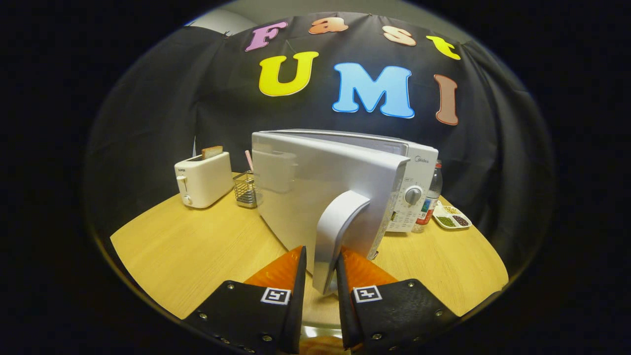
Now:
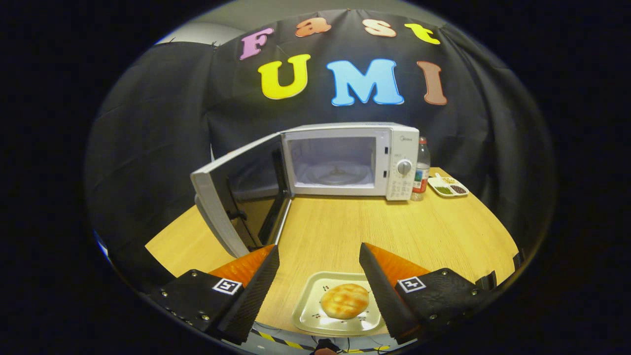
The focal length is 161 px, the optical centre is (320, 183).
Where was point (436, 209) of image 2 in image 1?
[437, 243]
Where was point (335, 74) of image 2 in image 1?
[342, 77]
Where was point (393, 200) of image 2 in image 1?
[391, 231]
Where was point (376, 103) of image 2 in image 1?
[382, 114]
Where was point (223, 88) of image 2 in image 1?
[220, 78]
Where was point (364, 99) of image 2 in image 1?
[369, 108]
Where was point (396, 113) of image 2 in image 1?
[403, 127]
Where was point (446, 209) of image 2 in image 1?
[447, 243]
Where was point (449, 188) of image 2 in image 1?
[451, 219]
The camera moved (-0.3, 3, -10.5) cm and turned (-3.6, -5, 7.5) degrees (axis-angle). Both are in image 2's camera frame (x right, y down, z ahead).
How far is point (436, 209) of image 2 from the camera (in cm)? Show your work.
In image 1: (437, 243)
Lens distortion: too large to triangulate
Depth by eye ≈ 37.6 cm
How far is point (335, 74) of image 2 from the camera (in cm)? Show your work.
In image 1: (342, 77)
Lens distortion: too large to triangulate
Depth by eye ≈ 62.1 cm
